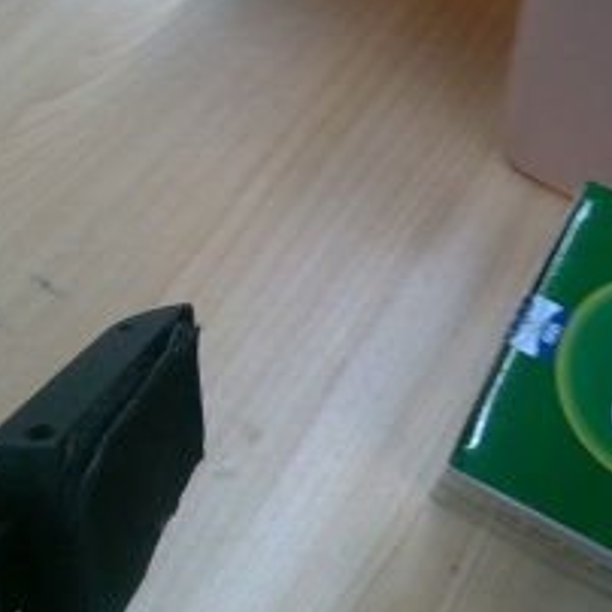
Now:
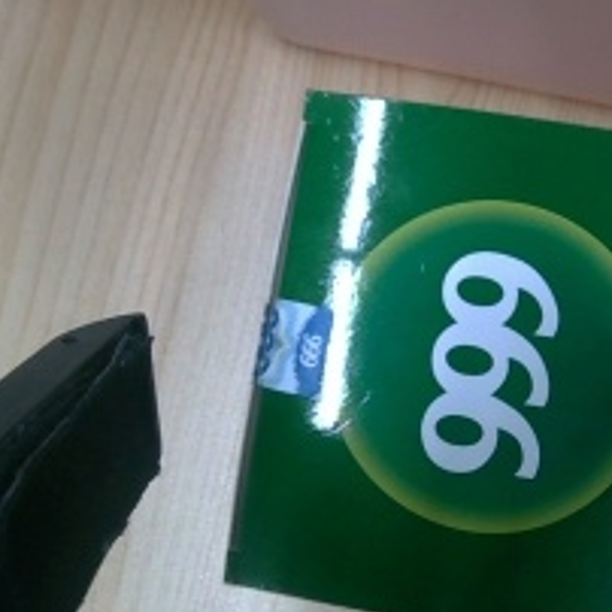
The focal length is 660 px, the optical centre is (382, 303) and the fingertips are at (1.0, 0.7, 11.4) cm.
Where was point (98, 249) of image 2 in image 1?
[330, 260]
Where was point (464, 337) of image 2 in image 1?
out of view
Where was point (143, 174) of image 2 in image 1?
[380, 221]
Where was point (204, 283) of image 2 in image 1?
[405, 305]
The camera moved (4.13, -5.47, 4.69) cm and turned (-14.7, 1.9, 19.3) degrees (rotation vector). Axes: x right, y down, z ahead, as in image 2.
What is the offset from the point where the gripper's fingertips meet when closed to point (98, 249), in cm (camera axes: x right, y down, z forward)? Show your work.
Match in image 1: (330, 260)
Lens distortion: small
Corrected for the turn = (330, 260) rotated by (14.7, -1.9, -19.3) degrees = (264, 111)
Disparity in x = 264 - 98 = 166 px
Pixels from centre = 264 - 382 = -118 px
Depth = (focal length * move right - pixels from centre * move ahead) / disparity = (660 * 4.13 - (-118) * 4.69) / 166 = (2725.8 - (-553.42)) / 166 = 3279.22 / 166 = 19.8 cm
Right of the camera = (x - centre x) * depth / focal length = (98 - 382) * 19.8 / 660 = -8.5 cm
Down from the camera = (y - centre y) * depth / focal length = (249 - 303) * 19.8 / 660 = -1.6 cm
Offset = (right, down, depth) - fingertips = (-8.5, -1.6, 19.8) - (1.0, 0.7, 11.4) = (-9.5, -2.3, 8.4) cm
Between the fingers? no
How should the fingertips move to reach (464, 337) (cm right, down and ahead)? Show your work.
Match in image 1: out of view, so can't triangulate
Depth by eye ~ 11.0 cm
Right of the camera = (x - centre x) * depth / focal length = (464 - 382) * 11.0 / 660 = 1.4 cm
Down from the camera = (y - centre y) * depth / focal length = (337 - 303) * 11.0 / 660 = 0.6 cm
Offset = (right, down, depth) - fingertips = (1.4, 0.6, 11.0) - (1.0, 0.7, 11.4) = (0.4, -0.1, -0.4) cm
Between the fingers? yes
